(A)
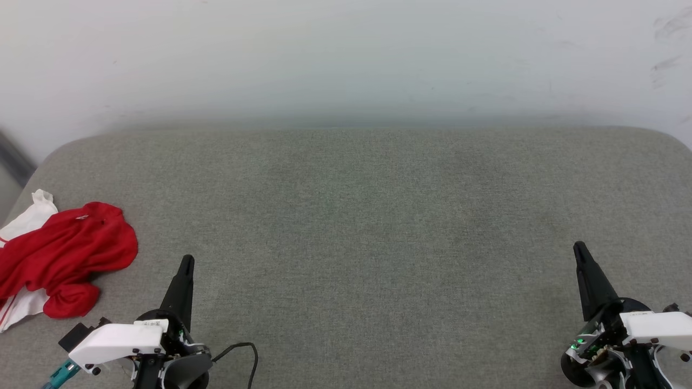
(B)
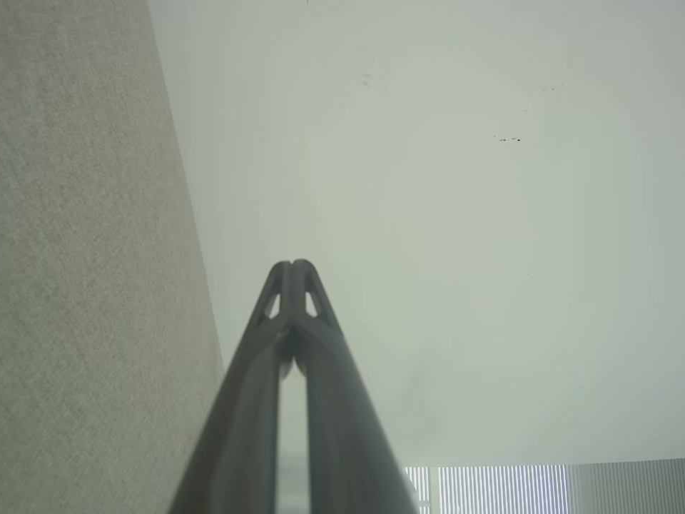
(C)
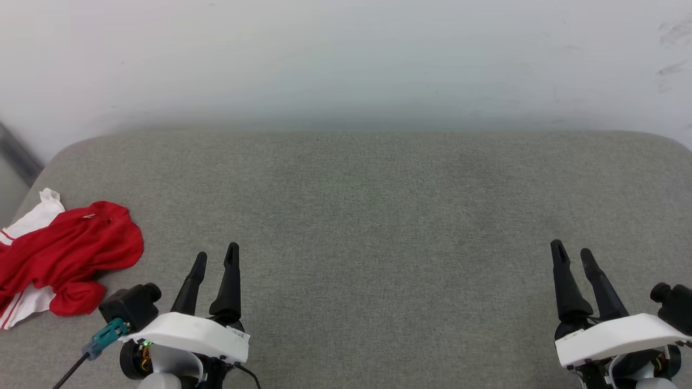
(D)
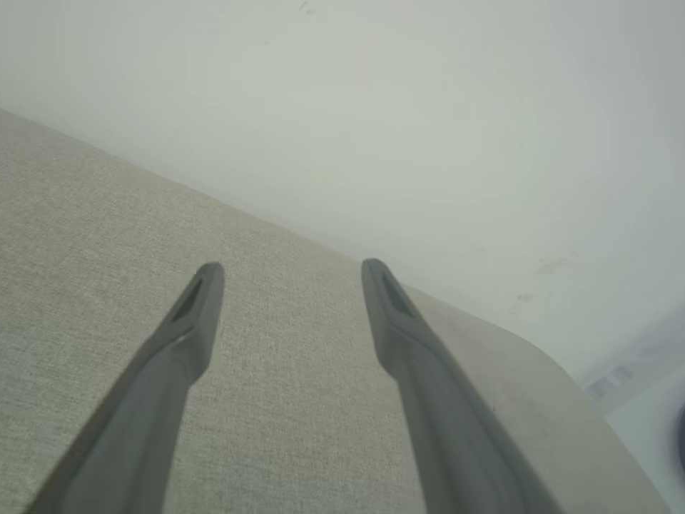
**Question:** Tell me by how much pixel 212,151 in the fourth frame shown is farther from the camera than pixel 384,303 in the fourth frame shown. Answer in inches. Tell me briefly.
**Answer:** The gap is 19.1in.

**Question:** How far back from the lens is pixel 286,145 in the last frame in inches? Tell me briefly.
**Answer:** Pixel 286,145 in the last frame sits about 23.2in away.

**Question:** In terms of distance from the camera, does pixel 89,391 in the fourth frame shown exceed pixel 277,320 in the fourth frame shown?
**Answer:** no

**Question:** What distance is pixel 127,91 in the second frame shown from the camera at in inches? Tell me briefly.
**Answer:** It's roughly 9.7in from the lens.

